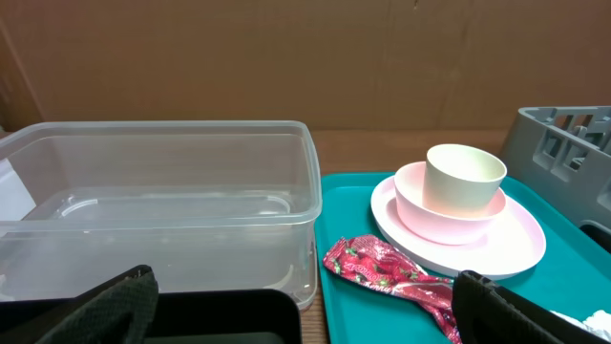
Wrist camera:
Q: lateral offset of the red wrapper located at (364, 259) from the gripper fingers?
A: 5.6 cm right, roughly.
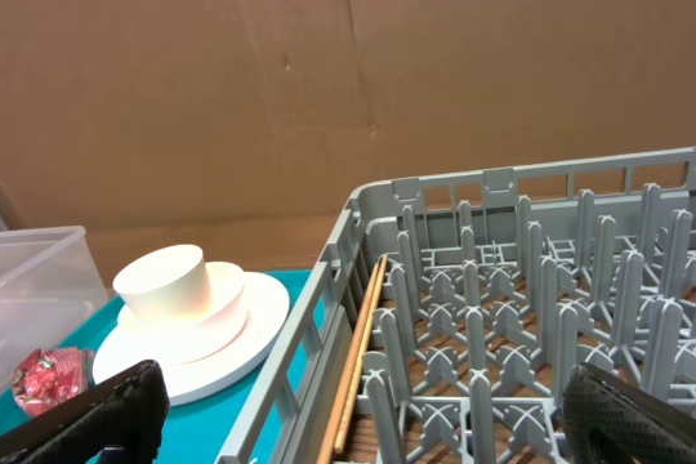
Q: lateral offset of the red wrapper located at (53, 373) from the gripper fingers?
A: 28.7 cm left, roughly.
